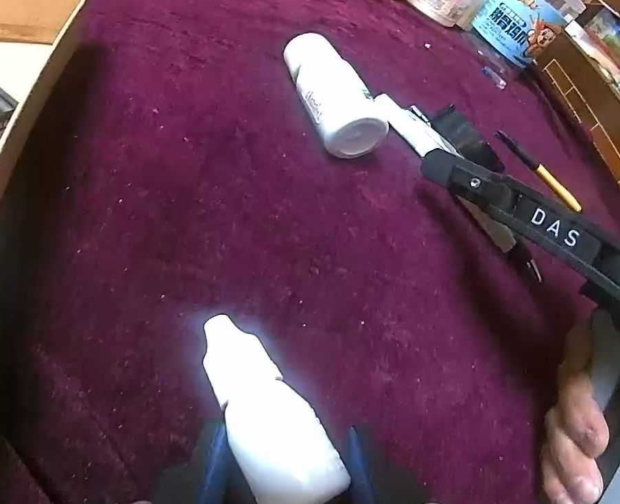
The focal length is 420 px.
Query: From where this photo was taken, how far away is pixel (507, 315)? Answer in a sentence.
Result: The z-distance from the camera to pixel (507, 315) is 22.0 cm.
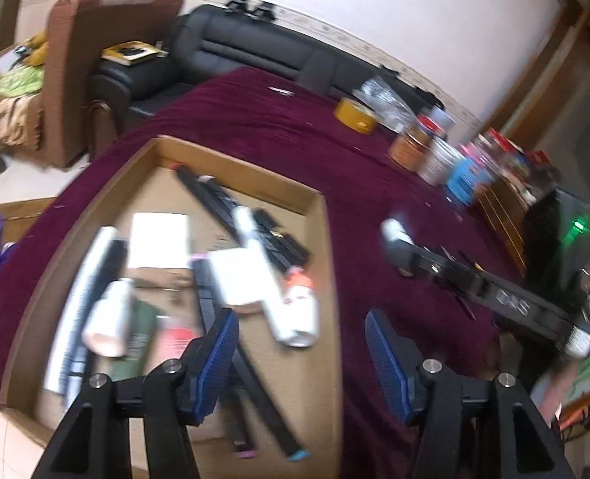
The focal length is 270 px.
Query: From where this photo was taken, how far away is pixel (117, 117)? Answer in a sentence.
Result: The z-distance from the camera to pixel (117, 117) is 97.1 cm.
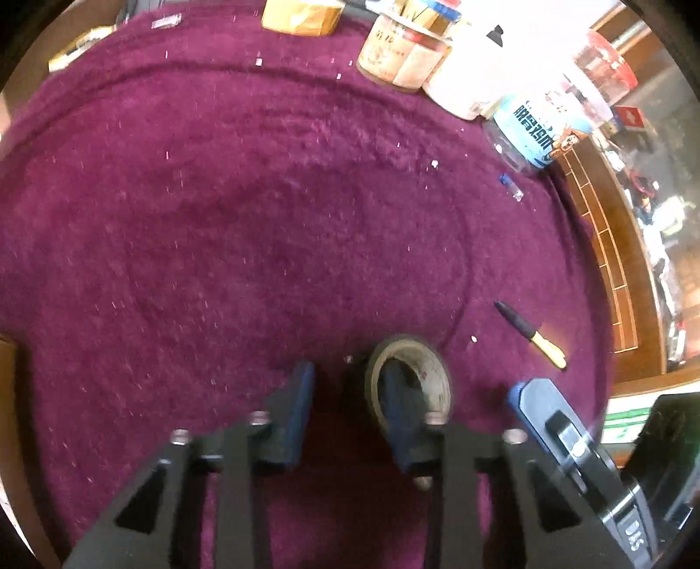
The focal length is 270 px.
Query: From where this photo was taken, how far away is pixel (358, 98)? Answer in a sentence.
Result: The z-distance from the camera to pixel (358, 98) is 19.8 cm.
